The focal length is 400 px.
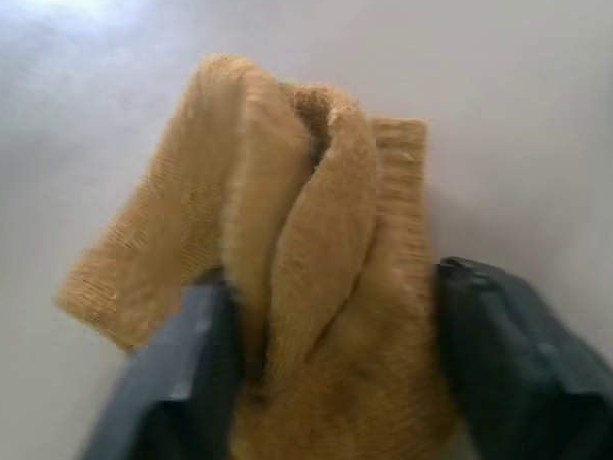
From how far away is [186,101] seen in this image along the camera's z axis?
108 mm

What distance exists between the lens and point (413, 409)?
0.269ft

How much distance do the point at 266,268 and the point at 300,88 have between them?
0.159ft

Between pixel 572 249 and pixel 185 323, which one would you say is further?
pixel 572 249

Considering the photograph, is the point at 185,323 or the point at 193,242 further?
the point at 193,242

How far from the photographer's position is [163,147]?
11.1 centimetres

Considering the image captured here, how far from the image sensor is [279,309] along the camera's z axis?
0.265 feet

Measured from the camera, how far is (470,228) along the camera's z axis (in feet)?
0.343

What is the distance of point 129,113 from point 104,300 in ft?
0.325

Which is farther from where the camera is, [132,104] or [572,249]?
[132,104]

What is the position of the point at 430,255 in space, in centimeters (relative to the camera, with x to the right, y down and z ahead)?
(3.1, 0.6, 9.9)

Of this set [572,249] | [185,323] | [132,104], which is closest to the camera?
[185,323]

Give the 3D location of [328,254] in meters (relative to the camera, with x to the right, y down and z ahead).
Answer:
(0.005, 0.005, 0.083)

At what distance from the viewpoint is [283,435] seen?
8.3cm

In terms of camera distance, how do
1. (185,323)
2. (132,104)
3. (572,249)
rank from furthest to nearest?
1. (132,104)
2. (572,249)
3. (185,323)

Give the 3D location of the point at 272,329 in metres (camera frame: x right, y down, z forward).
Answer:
(-0.007, 0.021, 0.083)

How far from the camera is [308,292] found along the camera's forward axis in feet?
0.268

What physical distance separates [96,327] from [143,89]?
0.115m

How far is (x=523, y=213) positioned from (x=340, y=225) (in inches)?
2.14

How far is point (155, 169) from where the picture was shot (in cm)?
11.0

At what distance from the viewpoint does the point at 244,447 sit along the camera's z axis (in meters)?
0.082

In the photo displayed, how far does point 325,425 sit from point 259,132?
0.213 ft
